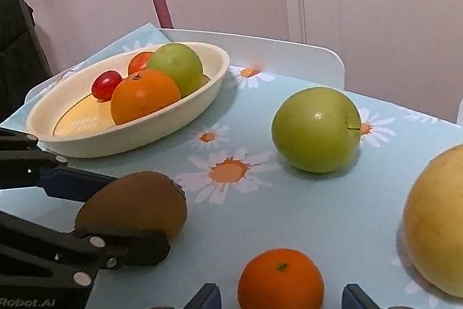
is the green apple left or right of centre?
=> right
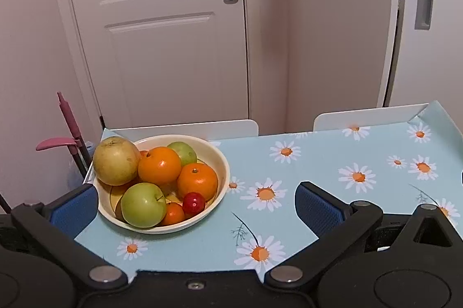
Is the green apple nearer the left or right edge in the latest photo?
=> left
